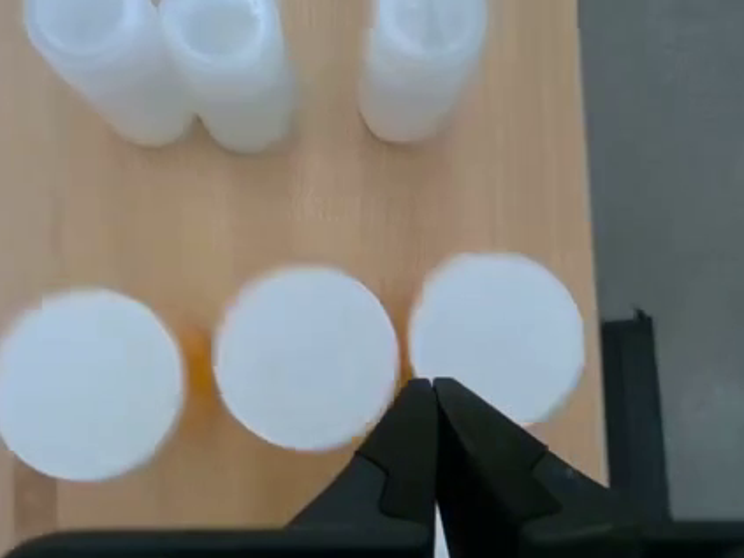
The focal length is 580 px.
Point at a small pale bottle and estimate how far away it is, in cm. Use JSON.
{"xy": [424, 44], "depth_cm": 15.3}
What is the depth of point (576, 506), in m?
0.06
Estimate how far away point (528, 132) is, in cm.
21.6
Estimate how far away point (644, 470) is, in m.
0.72
